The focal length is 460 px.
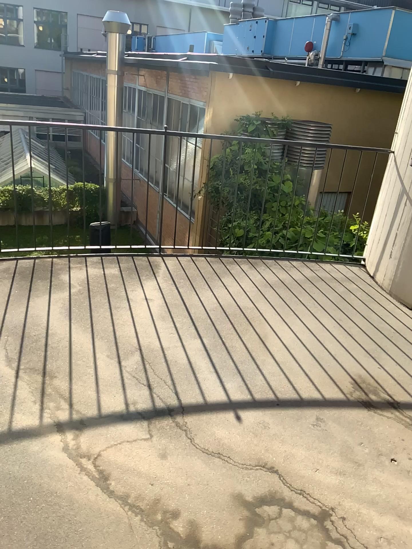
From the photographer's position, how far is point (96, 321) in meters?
2.82

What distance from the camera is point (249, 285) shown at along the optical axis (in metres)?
3.56

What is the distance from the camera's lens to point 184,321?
294 cm

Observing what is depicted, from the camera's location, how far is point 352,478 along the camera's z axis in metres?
1.90

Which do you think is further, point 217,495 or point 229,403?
point 229,403

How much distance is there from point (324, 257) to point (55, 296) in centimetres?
245

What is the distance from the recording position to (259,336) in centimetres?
288

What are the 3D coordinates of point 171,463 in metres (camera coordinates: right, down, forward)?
(-0.14, 0.78, 1.88)

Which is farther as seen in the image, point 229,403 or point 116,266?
point 116,266

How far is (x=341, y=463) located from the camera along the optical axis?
6.48 ft

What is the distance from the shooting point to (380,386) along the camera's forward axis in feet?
8.31

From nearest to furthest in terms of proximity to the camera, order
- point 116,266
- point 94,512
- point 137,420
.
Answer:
point 94,512, point 137,420, point 116,266

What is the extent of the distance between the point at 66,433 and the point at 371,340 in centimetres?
197

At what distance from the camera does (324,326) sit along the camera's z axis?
10.2 ft

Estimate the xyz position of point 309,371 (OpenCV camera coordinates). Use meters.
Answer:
(0.58, 0.55, 2.59)

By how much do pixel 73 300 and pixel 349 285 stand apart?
2.18 meters

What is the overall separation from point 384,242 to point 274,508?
102 inches

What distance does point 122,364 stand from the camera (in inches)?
96.3

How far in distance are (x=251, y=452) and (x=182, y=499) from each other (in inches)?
15.2

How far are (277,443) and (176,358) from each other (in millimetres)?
765

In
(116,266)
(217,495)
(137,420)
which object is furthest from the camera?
(116,266)

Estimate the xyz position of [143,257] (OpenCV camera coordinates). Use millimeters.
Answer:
(-535, -132, 3891)

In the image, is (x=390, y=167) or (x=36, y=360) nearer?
(x=36, y=360)
